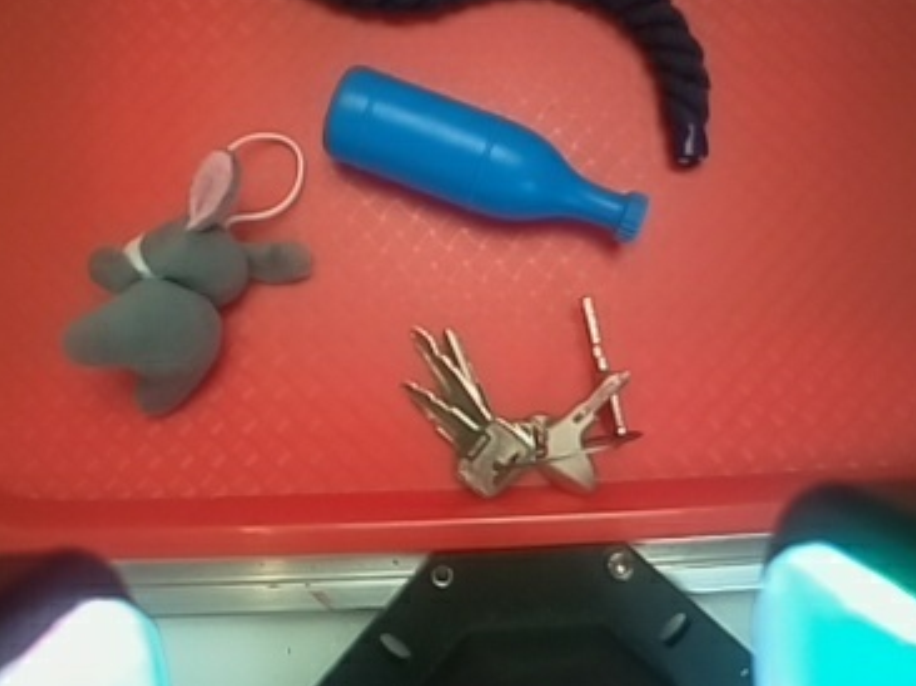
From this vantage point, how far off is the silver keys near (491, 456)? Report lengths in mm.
281 mm
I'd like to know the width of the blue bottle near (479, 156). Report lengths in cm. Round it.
3 cm
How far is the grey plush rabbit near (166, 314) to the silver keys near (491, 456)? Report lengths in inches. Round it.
5 in
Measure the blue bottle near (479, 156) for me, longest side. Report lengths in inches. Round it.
4 in
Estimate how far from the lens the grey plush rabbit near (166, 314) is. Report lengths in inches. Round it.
11 in
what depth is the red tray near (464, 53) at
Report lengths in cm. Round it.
30 cm
